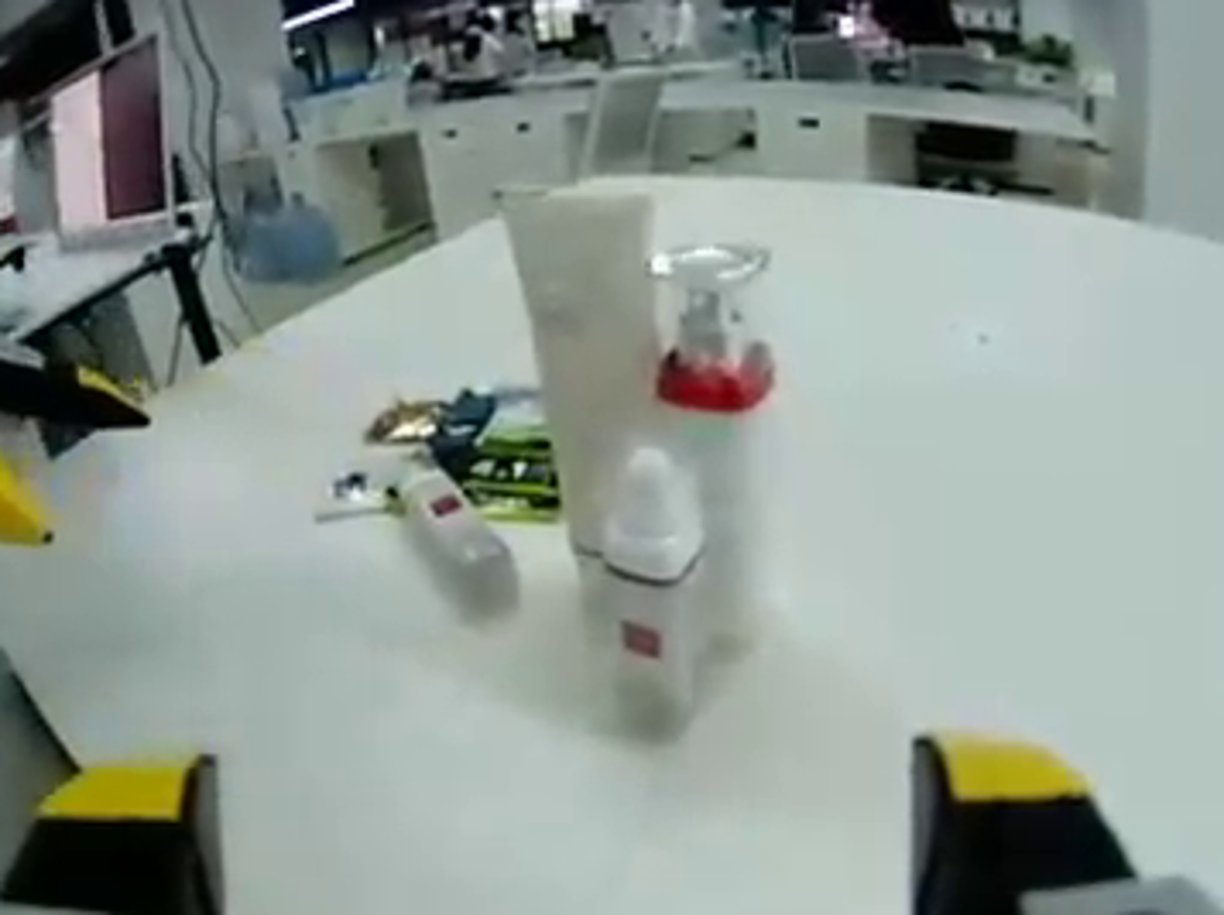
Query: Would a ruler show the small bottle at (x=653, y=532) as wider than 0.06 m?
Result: No
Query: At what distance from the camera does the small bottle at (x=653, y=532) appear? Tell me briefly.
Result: 0.221 m from the camera.
